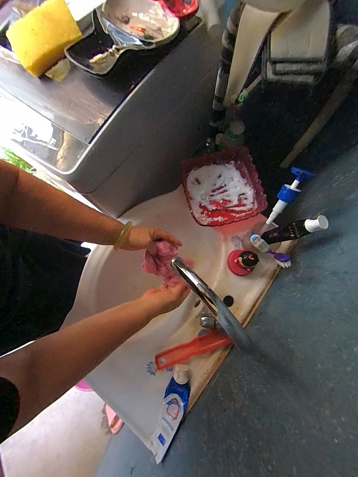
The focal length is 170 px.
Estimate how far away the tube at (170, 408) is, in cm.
35.6
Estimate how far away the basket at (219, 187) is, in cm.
48.1
